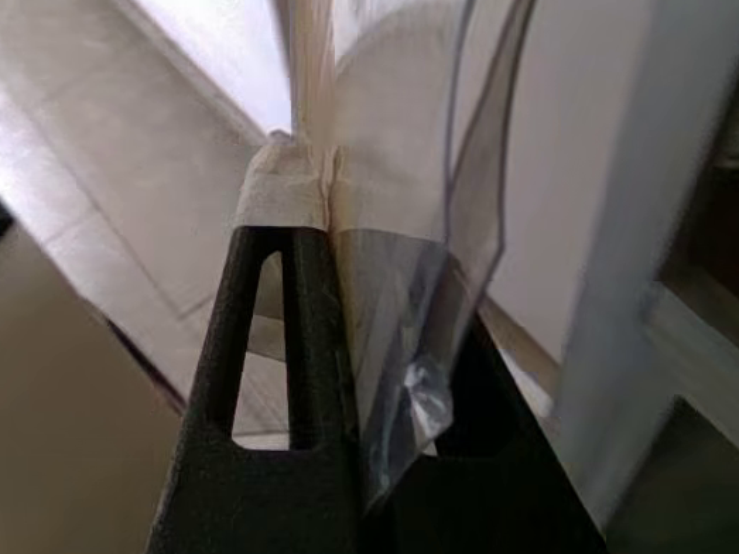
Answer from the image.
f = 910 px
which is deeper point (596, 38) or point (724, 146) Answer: point (596, 38)
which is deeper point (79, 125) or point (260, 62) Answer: point (79, 125)
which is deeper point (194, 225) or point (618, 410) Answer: point (194, 225)
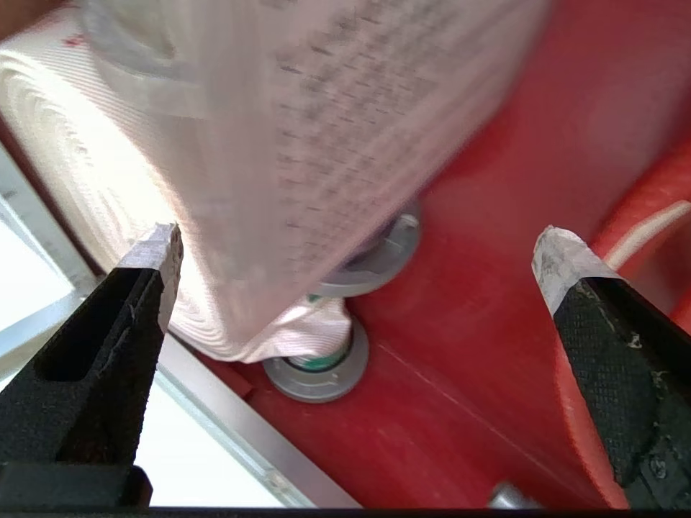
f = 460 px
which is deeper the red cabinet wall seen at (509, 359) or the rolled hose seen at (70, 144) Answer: the red cabinet wall
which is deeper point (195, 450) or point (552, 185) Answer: point (195, 450)
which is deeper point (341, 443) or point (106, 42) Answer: point (341, 443)
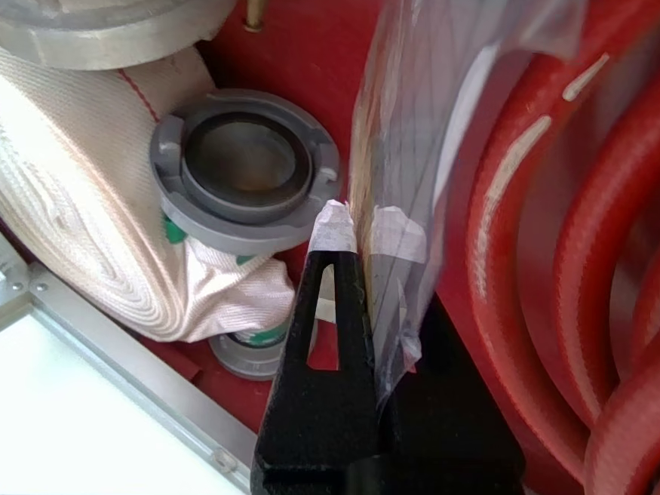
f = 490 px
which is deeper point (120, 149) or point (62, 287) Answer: point (62, 287)
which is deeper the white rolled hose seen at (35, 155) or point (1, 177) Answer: point (1, 177)
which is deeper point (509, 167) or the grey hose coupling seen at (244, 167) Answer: the grey hose coupling seen at (244, 167)
